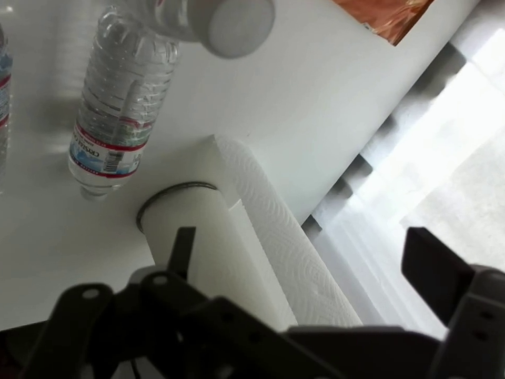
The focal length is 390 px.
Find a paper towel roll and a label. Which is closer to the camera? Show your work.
Paper towel roll: at (231, 272), depth ≈ 44.2 cm
Label: at (104, 159), depth ≈ 34.0 cm
Compare the depths: 34.0 < 44.2
Closer to the camera: label
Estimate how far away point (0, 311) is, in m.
0.584
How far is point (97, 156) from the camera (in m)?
0.337
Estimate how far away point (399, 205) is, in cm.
61.8
